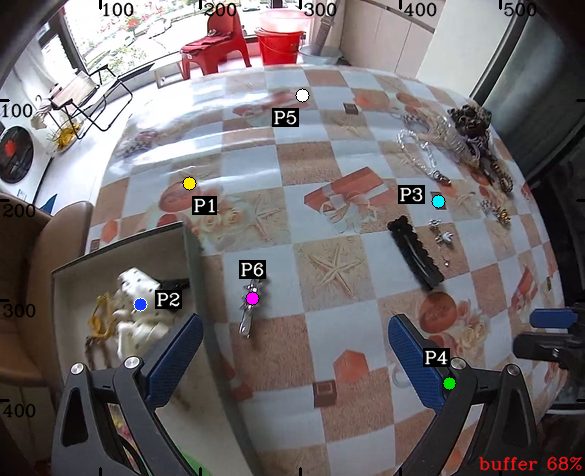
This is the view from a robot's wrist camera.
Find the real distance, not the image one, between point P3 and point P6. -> approx. 24.2 cm
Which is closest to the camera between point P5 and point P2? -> point P2
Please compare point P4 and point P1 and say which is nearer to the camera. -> point P4
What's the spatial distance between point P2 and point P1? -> approx. 14.8 cm
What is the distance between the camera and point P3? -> approx. 23.4 cm
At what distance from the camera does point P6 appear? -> approx. 18.3 cm
